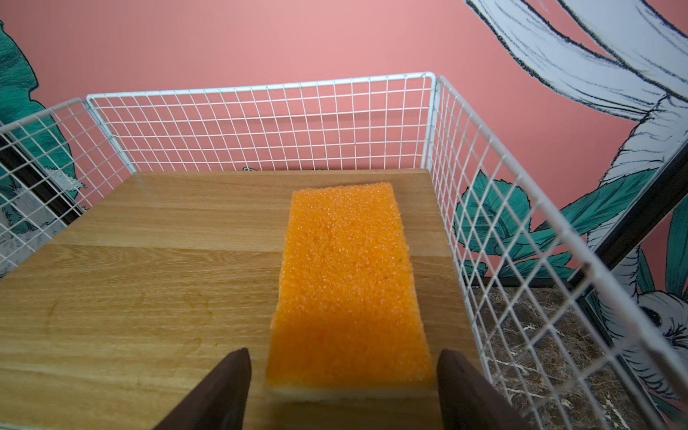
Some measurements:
In the comparison between the spot at (345, 312) and the spot at (587, 31), the closer to the camera is the spot at (345, 312).
The segment joining the spot at (345, 312) and the spot at (197, 55) has a length of 45.0 cm.
Of the spot at (524, 74) and the spot at (80, 408), the one with the larger depth is the spot at (524, 74).
Of the two, the spot at (197, 55) and the spot at (282, 419), the one nearest the camera is the spot at (282, 419).
The spot at (396, 291) is at a depth of 11.0 cm.
The 3D distance between the spot at (282, 419) and the spot at (524, 74) comes to 47.6 cm.
